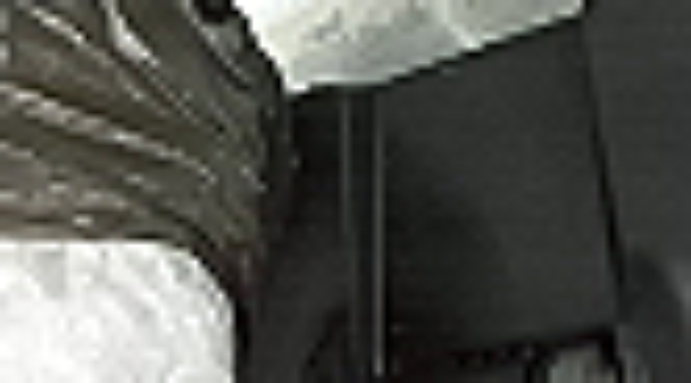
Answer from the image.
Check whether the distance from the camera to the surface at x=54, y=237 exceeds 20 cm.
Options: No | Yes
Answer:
Yes
